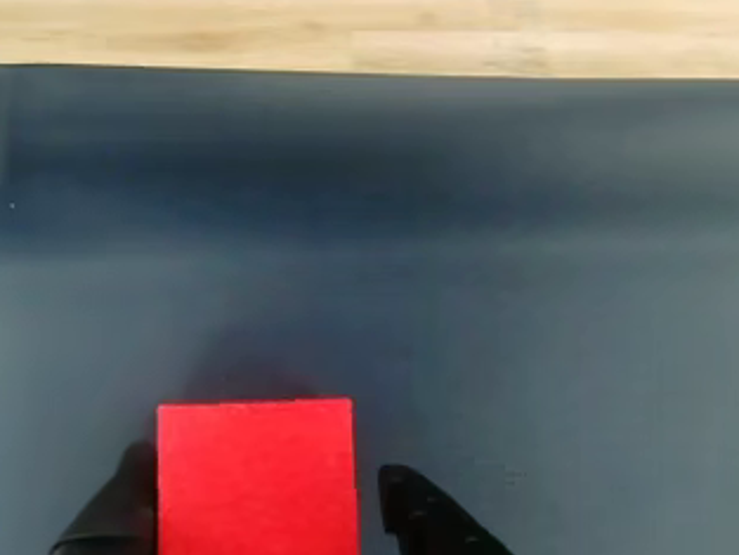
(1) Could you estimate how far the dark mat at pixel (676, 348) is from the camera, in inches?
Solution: 8.8 in.
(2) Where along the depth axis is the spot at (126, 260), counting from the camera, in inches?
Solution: 8.6 in.
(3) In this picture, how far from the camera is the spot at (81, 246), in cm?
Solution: 21.7 cm.
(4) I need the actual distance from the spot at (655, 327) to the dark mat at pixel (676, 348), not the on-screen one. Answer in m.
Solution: 0.007 m.
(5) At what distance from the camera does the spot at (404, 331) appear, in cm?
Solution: 22.0 cm.
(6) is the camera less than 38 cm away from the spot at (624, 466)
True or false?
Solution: True.
